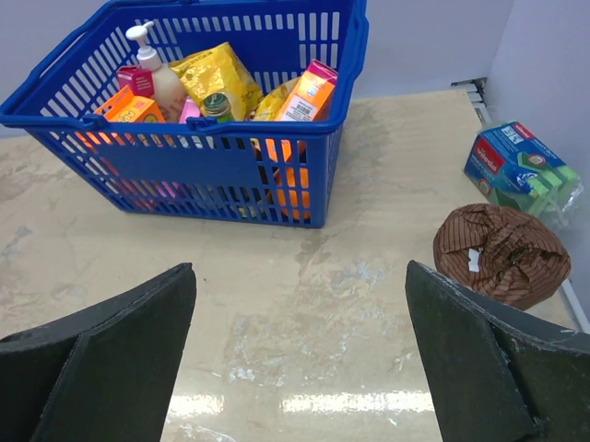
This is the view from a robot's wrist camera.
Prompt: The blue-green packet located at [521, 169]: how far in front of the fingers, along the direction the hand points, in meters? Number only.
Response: 0.250

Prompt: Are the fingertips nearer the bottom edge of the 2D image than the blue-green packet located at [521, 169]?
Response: yes

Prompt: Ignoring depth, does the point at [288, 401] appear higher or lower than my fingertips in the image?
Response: lower

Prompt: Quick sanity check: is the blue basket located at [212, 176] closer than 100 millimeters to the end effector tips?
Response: no

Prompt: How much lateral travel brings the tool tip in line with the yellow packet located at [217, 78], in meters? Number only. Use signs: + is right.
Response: -0.119

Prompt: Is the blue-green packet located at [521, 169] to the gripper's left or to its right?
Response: right

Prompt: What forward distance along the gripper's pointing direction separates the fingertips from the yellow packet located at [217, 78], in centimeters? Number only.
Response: 40.3

